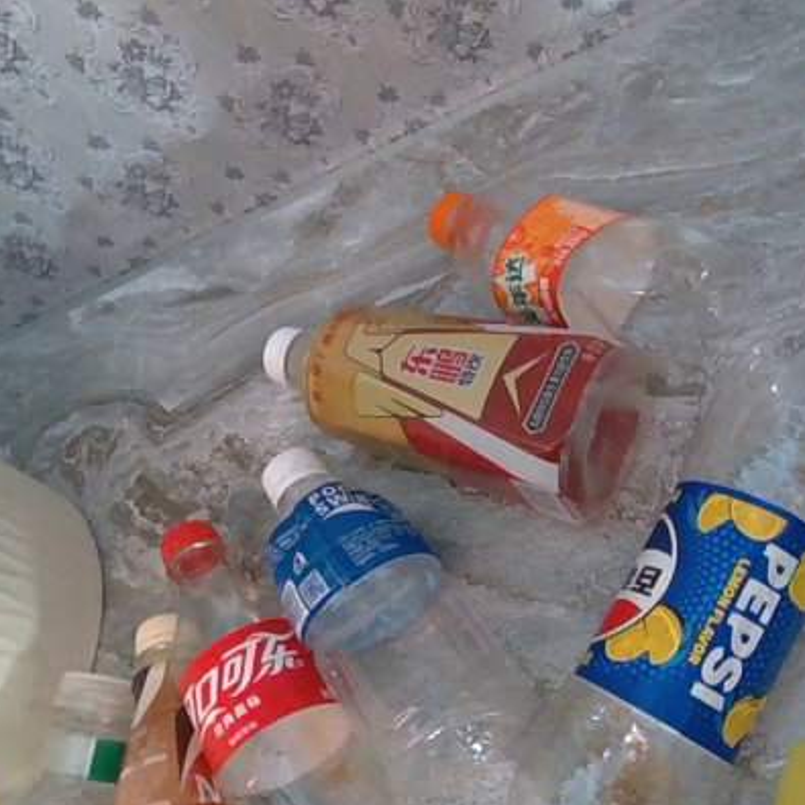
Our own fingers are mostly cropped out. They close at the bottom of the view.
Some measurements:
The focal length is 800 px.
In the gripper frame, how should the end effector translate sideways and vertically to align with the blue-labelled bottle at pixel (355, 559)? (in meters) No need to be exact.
left: 0.01, down: 0.09
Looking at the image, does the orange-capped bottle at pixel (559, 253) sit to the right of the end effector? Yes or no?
yes
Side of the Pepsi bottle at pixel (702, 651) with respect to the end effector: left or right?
right
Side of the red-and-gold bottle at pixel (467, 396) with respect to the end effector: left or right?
right
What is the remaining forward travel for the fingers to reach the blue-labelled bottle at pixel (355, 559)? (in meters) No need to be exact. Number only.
0.20
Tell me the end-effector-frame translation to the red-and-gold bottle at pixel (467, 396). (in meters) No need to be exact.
right: 0.03, down: 0.03, forward: 0.23
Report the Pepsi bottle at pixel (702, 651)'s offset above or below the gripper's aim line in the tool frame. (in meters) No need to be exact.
down: 0.08
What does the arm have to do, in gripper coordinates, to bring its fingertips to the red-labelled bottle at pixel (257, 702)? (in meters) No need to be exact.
left: 0.05, down: 0.14, forward: 0.18
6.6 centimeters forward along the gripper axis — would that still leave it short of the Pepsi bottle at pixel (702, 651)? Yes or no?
yes
